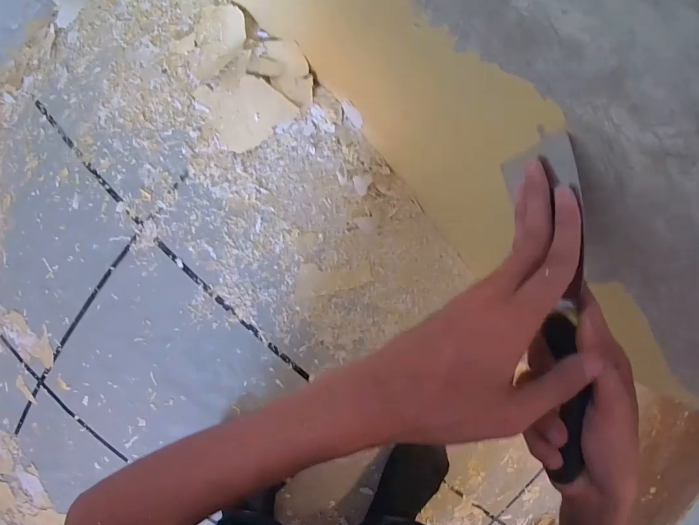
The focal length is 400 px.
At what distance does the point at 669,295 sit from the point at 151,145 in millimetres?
523

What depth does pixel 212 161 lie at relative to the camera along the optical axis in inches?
17.47

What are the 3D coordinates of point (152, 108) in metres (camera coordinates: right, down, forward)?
(-0.242, -0.194, 0.425)

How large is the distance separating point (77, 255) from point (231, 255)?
21.2 cm

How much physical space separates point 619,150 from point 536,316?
0.09 metres

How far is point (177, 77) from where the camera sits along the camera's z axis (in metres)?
0.42

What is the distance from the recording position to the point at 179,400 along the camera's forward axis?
458 millimetres

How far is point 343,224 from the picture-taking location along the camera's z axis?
0.48 metres

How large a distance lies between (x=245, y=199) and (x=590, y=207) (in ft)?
1.19

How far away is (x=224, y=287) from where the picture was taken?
461 millimetres

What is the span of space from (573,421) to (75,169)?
566 mm

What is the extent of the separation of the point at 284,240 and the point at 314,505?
0.38m

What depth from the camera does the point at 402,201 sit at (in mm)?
480

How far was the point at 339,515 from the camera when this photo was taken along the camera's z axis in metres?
0.51

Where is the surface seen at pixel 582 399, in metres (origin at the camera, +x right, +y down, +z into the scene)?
(0.134, 0.076, 0.192)

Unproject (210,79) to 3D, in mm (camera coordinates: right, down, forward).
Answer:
(-166, -221, 423)

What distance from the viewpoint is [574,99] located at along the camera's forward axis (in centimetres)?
16.0

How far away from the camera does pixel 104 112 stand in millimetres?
409
